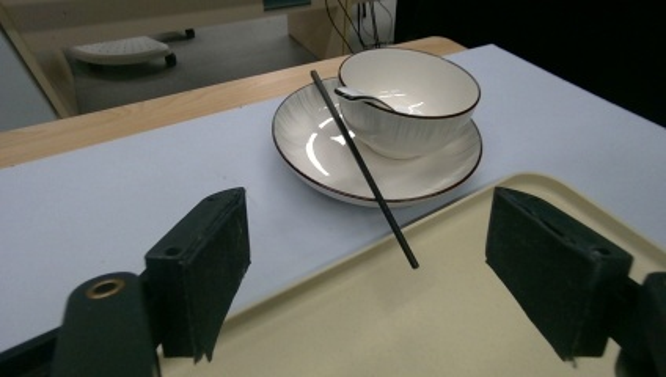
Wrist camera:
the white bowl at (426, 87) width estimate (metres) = 0.107
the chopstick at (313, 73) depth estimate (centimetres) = 34.2
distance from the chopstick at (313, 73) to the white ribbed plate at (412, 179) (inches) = 5.9
